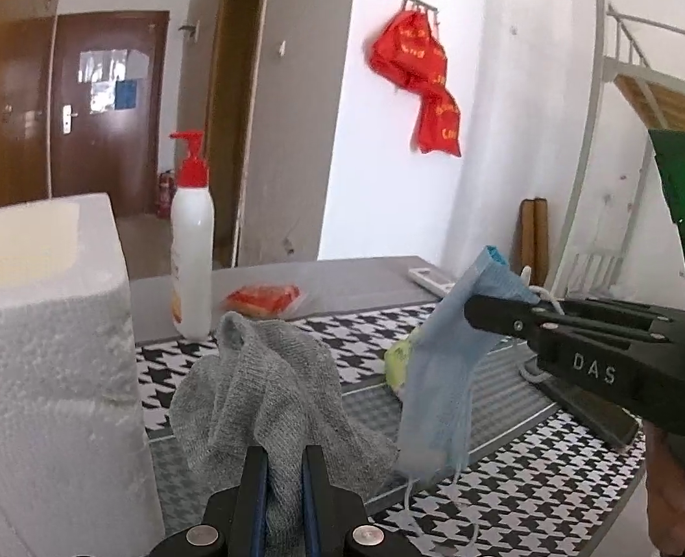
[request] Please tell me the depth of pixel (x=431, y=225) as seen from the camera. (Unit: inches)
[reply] 72.8 inches
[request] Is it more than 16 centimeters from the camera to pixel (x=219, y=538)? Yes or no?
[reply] no
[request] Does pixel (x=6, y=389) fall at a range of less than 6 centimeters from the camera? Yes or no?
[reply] no
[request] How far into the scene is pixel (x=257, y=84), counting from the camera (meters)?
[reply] 1.886 meters
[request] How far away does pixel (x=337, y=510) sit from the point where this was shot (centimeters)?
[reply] 8.1 centimeters
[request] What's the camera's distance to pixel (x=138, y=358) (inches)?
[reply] 12.8 inches
